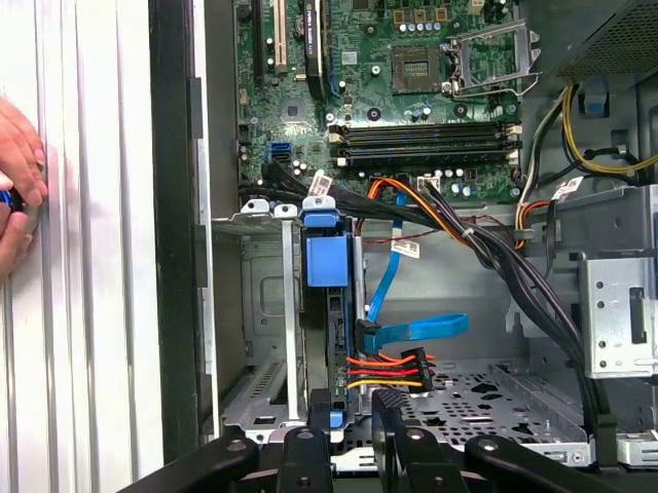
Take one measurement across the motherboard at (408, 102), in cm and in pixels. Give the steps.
True size ≈ 24.6 cm
Edge pixels: (239, 102), (519, 102)
Size in pixels = 519 − 239 = 280 px
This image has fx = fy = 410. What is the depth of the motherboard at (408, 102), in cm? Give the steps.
Distance from the camera = focal length × true size / size in pixels = 410 × 24.6 / 280 = 36.0 cm
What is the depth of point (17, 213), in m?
0.364
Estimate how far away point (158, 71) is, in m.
0.205
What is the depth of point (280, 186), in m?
0.316
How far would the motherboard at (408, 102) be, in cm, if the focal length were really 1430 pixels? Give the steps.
Distance from the camera = focal length × true size / size in pixels = 1430 × 24.6 / 280 = 125.6 cm
